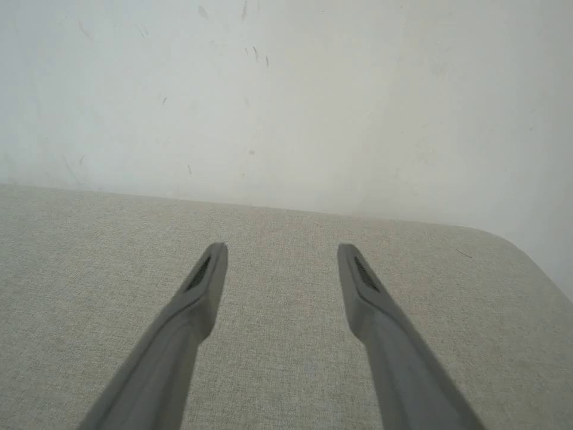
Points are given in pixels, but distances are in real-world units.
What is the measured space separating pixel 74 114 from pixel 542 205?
2.864ft

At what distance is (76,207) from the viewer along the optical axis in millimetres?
413

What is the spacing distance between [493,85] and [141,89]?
1.843 ft

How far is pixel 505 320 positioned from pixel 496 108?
0.330m

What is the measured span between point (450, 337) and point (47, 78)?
2.324 feet

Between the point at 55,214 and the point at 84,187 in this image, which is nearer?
the point at 55,214

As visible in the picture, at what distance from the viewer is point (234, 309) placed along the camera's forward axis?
272mm

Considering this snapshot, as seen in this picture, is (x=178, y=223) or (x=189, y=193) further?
(x=189, y=193)

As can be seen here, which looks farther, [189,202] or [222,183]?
[222,183]

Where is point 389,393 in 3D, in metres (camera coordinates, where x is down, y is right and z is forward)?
(0.038, 0.022, 0.063)

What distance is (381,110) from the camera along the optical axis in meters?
0.474

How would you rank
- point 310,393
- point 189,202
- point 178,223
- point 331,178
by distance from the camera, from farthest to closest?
point 331,178 > point 189,202 > point 178,223 > point 310,393

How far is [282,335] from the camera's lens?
0.832 feet

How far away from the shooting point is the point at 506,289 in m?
0.341

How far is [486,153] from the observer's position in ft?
1.612

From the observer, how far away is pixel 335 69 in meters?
0.449

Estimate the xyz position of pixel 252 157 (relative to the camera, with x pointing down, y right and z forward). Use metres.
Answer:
(-0.105, -0.063, 0.541)

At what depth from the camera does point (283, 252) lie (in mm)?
350

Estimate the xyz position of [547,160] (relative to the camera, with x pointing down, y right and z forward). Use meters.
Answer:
(-0.091, 0.436, 0.484)

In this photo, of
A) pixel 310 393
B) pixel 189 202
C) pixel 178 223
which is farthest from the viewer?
pixel 189 202

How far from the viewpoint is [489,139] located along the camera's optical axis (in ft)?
1.568

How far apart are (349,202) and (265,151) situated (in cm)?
18.7

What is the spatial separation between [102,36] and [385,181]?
530mm
